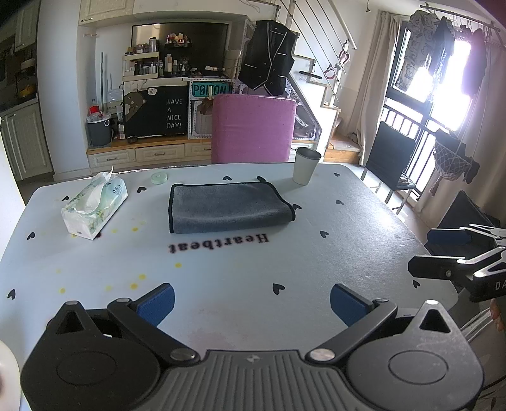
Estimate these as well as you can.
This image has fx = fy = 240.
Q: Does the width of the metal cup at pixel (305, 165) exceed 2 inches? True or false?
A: True
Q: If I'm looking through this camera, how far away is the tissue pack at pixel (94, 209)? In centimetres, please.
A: Approximately 43.7 centimetres
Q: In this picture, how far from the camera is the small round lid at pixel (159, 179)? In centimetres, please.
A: Approximately 63.4 centimetres
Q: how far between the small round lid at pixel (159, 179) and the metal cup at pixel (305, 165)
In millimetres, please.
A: Approximately 436 millimetres
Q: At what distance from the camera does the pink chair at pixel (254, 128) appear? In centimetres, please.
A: Approximately 192.6 centimetres
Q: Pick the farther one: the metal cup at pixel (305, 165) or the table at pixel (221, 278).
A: The metal cup
